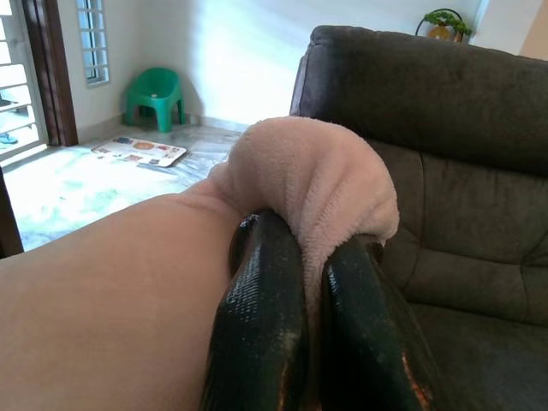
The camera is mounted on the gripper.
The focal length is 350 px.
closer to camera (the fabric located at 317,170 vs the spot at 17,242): The fabric located at 317,170.
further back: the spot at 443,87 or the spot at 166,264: The spot at 443,87.
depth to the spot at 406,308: 6 cm.
